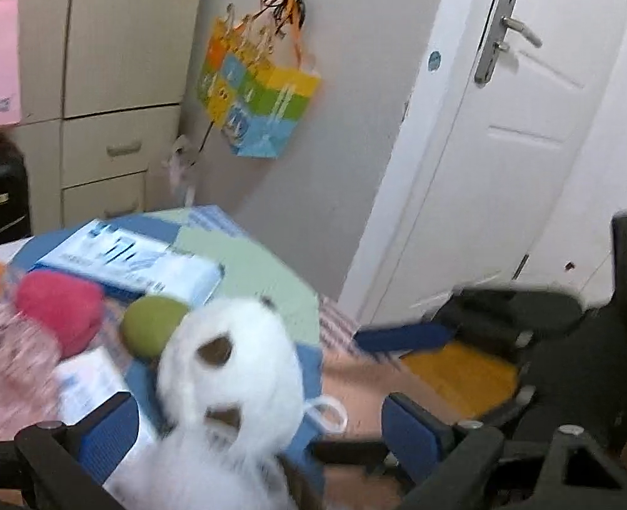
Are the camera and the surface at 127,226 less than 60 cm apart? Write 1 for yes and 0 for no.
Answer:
1
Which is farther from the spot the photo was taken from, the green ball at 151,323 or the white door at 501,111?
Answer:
The white door.
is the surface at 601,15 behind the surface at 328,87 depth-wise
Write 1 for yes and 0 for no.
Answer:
1
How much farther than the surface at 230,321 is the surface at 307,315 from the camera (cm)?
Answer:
Approximately 14.0 cm.
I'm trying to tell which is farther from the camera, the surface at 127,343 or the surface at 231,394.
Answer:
The surface at 127,343.
